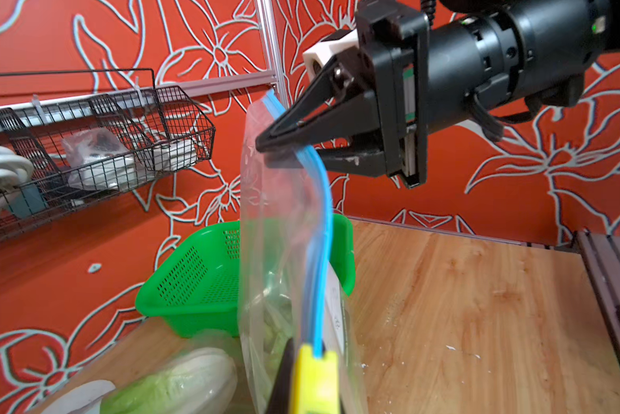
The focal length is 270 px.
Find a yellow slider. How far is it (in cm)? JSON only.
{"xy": [315, 385], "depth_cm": 7.0}
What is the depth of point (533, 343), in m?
0.368
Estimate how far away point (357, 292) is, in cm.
51.1
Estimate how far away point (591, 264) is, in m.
0.474
